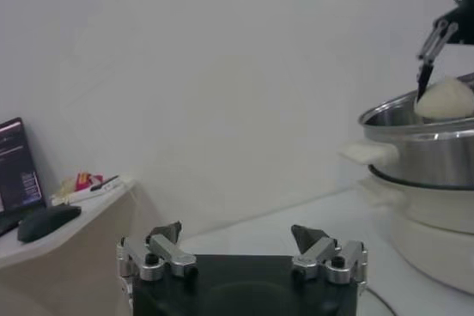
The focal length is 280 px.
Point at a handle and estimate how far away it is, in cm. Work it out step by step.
Location: (365, 151)
Opposite edges: (340, 150), (398, 155)
Span in the image = √((398 - 340)² + (155 - 150)²) = 58 px
Actual span ≈ 8.0 cm
Distance from the camera = focal length × actual span / span in the image = 280 × 8.0 / 58 = 38.6 cm
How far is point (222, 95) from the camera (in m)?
0.695
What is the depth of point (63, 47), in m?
0.706
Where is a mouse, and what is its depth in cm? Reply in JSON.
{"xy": [42, 221], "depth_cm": 48.4}
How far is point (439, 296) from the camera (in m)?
0.354
